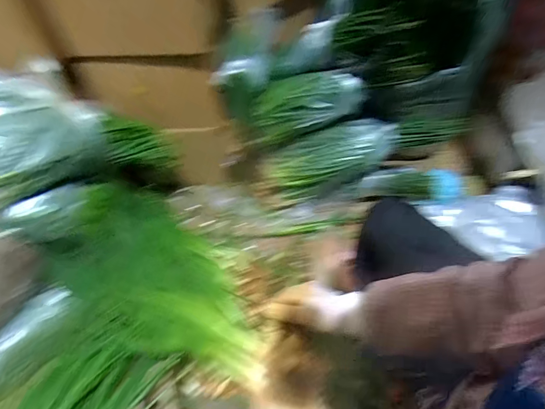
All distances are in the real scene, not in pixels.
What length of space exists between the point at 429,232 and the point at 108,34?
1008mm

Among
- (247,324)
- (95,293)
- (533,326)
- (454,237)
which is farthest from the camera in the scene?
(95,293)

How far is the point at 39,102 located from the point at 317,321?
76.1 cm

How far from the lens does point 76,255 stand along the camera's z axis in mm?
851

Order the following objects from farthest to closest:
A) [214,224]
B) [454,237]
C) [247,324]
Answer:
[214,224], [247,324], [454,237]

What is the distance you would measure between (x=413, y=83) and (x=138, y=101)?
740 mm

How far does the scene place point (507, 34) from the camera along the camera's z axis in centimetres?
89.6

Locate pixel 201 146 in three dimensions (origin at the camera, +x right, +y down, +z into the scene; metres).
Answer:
(-0.223, -0.179, 1.092)

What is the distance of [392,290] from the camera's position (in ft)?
1.403

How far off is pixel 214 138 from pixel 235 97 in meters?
0.190

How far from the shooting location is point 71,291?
0.860 meters

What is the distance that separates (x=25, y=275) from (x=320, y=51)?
33.22 inches

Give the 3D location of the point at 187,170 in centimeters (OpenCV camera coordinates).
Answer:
(-27.9, -11.0, 115.3)

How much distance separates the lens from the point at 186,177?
116.6 cm

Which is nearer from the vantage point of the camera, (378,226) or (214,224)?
(378,226)

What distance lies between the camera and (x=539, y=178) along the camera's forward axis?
0.798 metres

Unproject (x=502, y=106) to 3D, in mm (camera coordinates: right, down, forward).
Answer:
(625, -264, 951)

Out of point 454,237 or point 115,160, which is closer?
point 454,237

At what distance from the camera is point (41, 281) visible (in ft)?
2.667

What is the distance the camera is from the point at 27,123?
2.493 ft

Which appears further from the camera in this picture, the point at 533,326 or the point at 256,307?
the point at 256,307

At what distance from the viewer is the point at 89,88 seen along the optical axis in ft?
3.200

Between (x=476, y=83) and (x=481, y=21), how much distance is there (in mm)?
182
